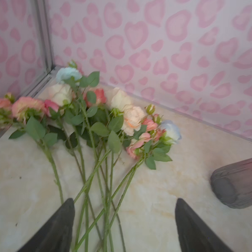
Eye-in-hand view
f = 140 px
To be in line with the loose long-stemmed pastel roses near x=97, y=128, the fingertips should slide 5.6 centimetres to the left.
